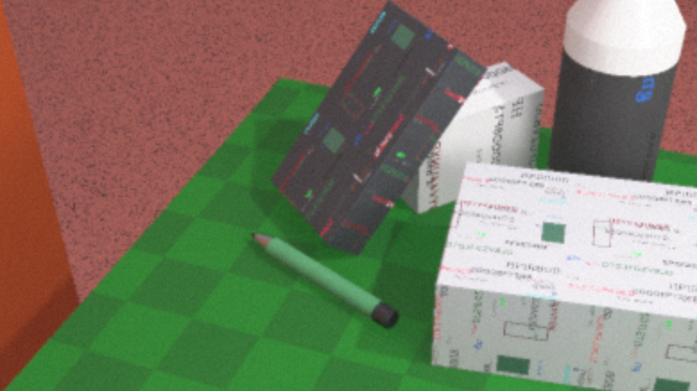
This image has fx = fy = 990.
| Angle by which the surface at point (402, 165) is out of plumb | 0 deg |
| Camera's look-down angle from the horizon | 36 deg |
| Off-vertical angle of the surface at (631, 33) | 32 deg |
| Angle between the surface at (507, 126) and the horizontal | 90 deg |
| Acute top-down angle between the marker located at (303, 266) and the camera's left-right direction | 43 deg |
